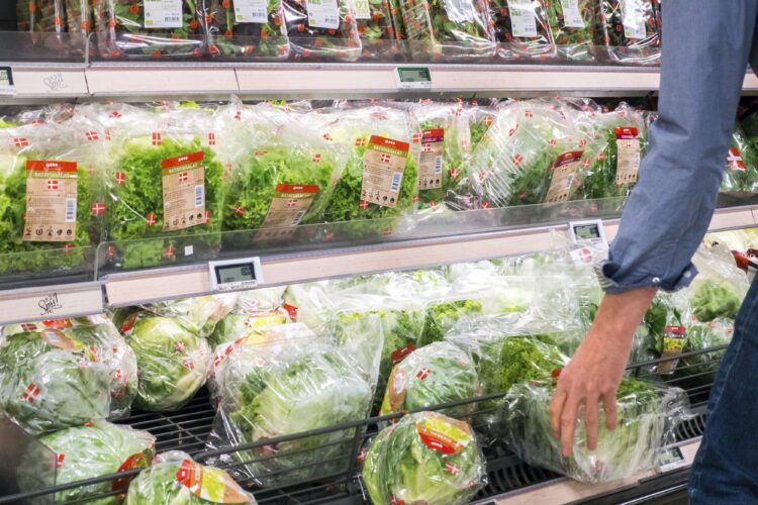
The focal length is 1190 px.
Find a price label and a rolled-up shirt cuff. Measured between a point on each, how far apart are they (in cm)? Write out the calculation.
Price label: pixel (235, 274), depth ≈ 177.4 cm
Rolled-up shirt cuff: pixel (641, 279), depth ≈ 148.3 cm
Difference in the image plane ≈ 54.2 cm
Depth difference = 177.4 - 148.3 = 29.1 cm
Straight-line distance = √(difference in the image plane² + depth difference²) = √(54.2² + 29.1²) = 61.5 cm
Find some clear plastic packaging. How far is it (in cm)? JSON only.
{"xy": [613, 445], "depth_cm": 183.3}
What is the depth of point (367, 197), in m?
1.998
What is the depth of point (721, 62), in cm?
142.9
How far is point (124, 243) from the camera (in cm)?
173.8
